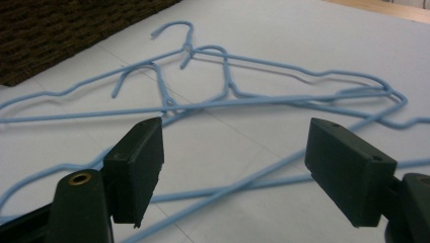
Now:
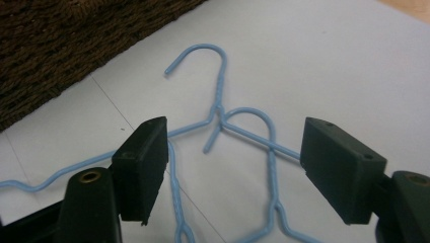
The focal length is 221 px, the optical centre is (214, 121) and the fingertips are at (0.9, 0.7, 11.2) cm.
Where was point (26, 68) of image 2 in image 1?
[55, 28]
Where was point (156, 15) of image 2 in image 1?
[143, 7]
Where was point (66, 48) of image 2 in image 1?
[82, 20]
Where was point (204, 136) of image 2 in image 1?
[179, 61]
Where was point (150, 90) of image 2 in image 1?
[141, 46]
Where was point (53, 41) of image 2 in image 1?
[74, 12]
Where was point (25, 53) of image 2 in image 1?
[56, 17]
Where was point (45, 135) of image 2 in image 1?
[64, 75]
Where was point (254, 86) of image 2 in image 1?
[212, 36]
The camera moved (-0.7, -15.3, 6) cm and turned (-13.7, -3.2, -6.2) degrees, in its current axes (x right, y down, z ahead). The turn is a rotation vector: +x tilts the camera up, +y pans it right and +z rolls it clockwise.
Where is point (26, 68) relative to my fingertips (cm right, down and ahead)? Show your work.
Match in image 1: (55, 28)
Lens distortion: small
Without the rotation = (55, 28) rotated by (13.7, 3.2, 6.2) degrees = (66, -56)
Disparity in y = -56 - 68 = -124 px
Pixels from centre = -56 - 121 = -177 px
Depth = (focal length * move down - pixels from centre * move ahead) / disparity = (221 * (-15.3) - (-177) * 6) / (-124) = (-3381.3 - (-1062)) / (-124) = -2319.3 / (-124) = 18.7 cm
Right of the camera = (x - centre x) * depth / focal length = (26 - 214) * 18.7 / 221 = -15.9 cm
Down from the camera = (y - centre y) * depth / focal length = (68 - 121) * 18.7 / 221 = -4.5 cm
Offset = (right, down, depth) - fingertips = (-15.9, -4.5, 18.7) - (0.9, 0.7, 11.2) = (-16.8, -5.2, 7.5) cm
Between the fingers? no
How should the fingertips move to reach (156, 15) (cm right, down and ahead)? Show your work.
Match in image 1: (143, 7)
Lens distortion: small
Without the rotation = (143, 7) rotated by (13.7, 3.2, 6.2) degrees = (163, -76)
Disparity in y = -76 - 15 = -91 px
Pixels from centre = -76 - 121 = -197 px
Depth = (focal length * move down - pixels from centre * move ahead) / disparity = (221 * (-15.3) - (-197) * 6) / (-91) = (-3381.3 - (-1182)) / (-91) = -2199.3 / (-91) = 24.2 cm
Right of the camera = (x - centre x) * depth / focal length = (156 - 214) * 24.2 / 221 = -6.4 cm
Down from the camera = (y - centre y) * depth / focal length = (15 - 121) * 24.2 / 221 = -11.6 cm
Offset = (right, down, depth) - fingertips = (-6.4, -11.6, 24.2) - (0.9, 0.7, 11.2) = (-7.3, -12.3, 13.0) cm
Between the fingers? no
